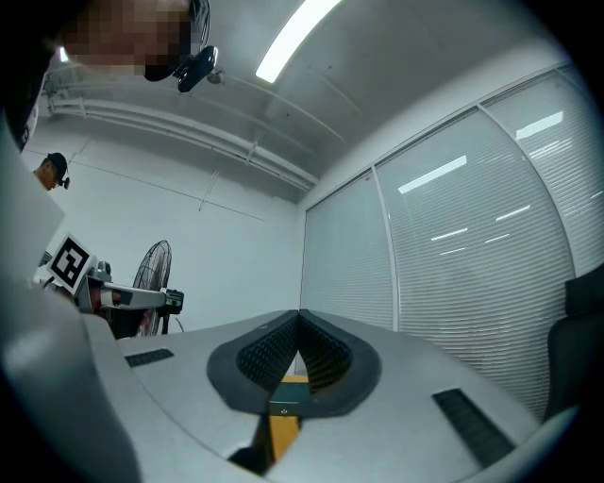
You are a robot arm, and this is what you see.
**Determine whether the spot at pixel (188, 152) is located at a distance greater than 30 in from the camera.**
yes

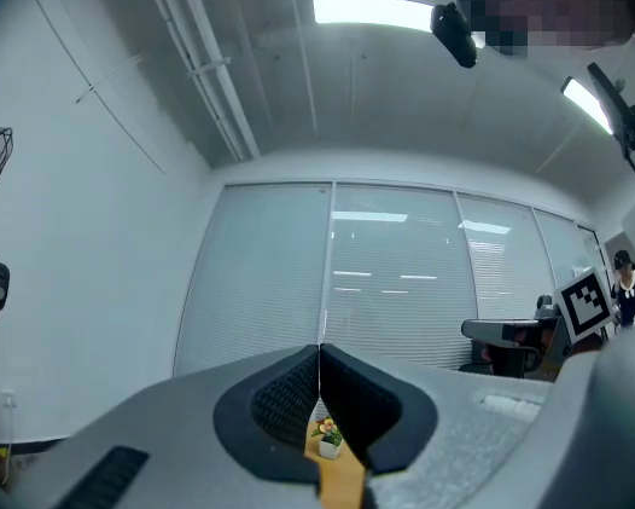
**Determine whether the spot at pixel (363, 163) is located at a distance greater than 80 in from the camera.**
no

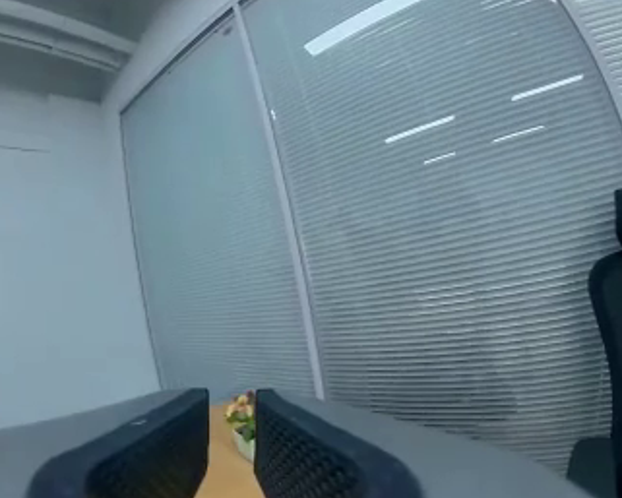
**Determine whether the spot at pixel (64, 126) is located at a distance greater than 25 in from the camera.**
yes

